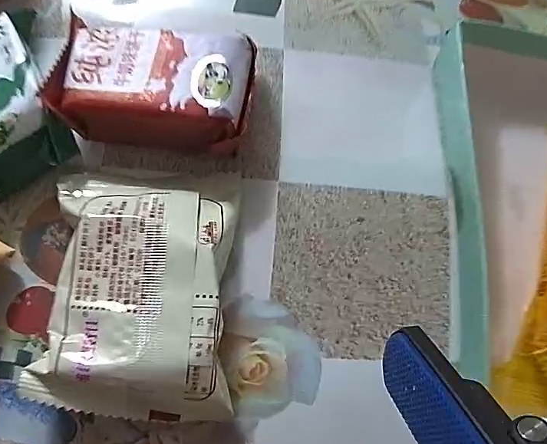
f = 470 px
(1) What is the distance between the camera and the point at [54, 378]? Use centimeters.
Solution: 12 cm
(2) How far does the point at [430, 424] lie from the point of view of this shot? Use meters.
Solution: 0.09 m
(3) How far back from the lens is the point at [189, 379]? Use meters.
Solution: 0.13 m
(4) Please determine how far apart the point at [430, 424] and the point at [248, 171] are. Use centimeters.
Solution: 11 cm
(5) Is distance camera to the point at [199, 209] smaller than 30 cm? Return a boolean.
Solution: true
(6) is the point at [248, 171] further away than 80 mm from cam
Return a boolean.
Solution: true
